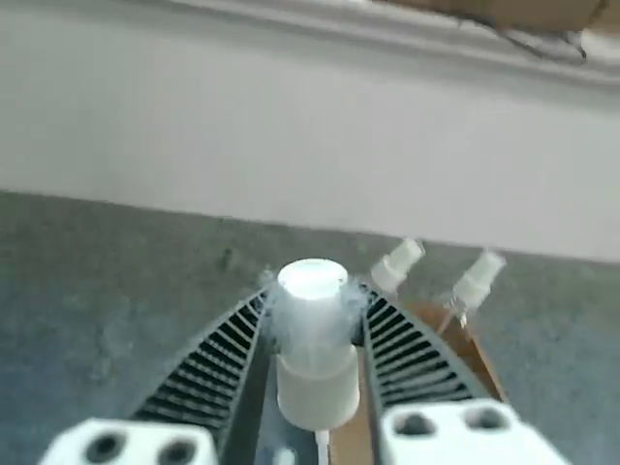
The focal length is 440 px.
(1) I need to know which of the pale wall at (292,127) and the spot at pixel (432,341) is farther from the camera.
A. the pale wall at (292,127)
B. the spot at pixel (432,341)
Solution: A. the pale wall at (292,127)
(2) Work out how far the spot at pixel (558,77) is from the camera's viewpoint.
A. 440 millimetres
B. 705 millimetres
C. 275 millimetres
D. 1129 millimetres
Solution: A. 440 millimetres
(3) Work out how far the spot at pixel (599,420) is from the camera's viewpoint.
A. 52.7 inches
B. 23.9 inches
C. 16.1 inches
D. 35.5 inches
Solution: C. 16.1 inches
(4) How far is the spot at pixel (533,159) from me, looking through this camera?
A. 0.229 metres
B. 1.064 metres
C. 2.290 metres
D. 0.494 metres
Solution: D. 0.494 metres
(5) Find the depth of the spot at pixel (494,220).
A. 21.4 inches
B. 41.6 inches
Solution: A. 21.4 inches
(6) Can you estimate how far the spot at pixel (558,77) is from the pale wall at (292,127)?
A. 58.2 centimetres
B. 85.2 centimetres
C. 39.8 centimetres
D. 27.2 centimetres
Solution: D. 27.2 centimetres
